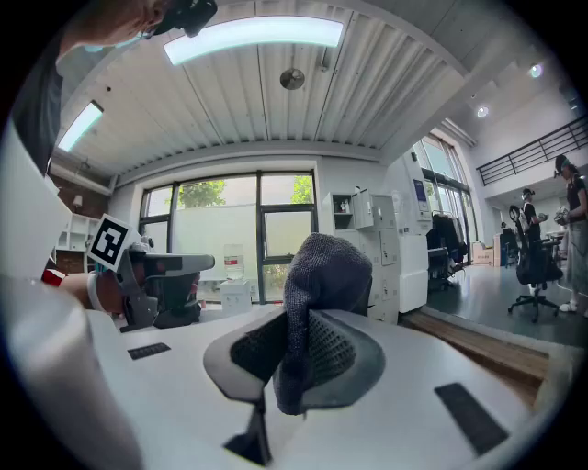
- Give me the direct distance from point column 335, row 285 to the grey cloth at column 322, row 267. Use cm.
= 2
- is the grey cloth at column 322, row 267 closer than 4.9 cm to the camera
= no
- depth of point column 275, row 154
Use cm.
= 207
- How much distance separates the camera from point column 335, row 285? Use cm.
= 10
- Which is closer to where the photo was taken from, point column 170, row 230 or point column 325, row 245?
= point column 325, row 245
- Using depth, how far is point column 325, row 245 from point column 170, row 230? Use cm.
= 307
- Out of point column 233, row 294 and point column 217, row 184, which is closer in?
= point column 233, row 294
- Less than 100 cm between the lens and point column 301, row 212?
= no
